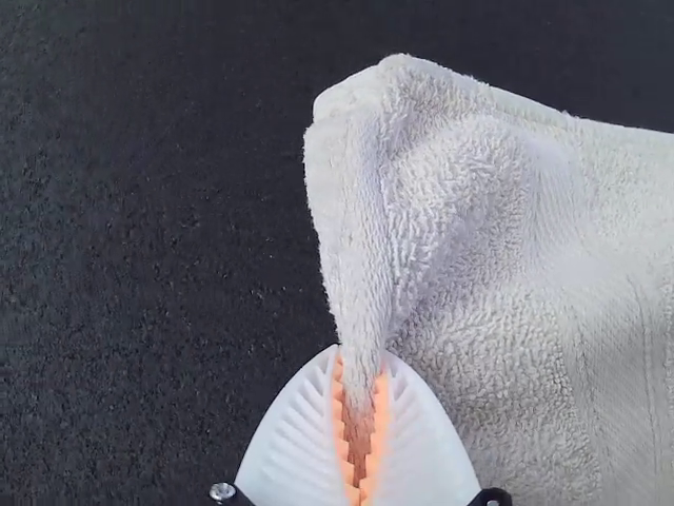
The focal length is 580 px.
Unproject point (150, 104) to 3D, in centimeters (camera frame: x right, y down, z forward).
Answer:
(-7.4, -5.5, 18.3)

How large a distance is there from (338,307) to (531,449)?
6.2 centimetres

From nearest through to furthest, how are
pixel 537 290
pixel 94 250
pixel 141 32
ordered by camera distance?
pixel 537 290, pixel 94 250, pixel 141 32

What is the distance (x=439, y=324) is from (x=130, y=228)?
10.0 cm

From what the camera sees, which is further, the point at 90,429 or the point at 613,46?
the point at 613,46

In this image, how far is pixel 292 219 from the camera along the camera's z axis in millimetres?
175

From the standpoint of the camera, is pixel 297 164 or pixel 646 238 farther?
pixel 297 164

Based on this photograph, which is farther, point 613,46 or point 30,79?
point 613,46

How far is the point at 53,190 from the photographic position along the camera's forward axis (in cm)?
17.1

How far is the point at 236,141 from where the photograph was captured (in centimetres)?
18.1

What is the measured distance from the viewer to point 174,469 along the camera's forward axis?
151mm

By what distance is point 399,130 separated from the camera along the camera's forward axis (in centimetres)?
14.4

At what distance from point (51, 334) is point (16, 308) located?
0.018m

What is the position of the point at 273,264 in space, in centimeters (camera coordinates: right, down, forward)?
(-2.7, 0.0, 17.1)

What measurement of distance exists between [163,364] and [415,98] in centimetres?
10.3

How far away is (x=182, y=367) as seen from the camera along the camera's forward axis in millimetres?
160

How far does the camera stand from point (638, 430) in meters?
0.139

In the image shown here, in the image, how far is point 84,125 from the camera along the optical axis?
0.179 metres

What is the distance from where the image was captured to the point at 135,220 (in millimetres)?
171

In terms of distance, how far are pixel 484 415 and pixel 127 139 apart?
0.464 ft

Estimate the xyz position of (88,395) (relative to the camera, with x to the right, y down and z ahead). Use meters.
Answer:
(-0.083, 0.040, 0.154)

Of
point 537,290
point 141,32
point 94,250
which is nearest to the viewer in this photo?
point 537,290

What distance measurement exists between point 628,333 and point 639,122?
0.100m
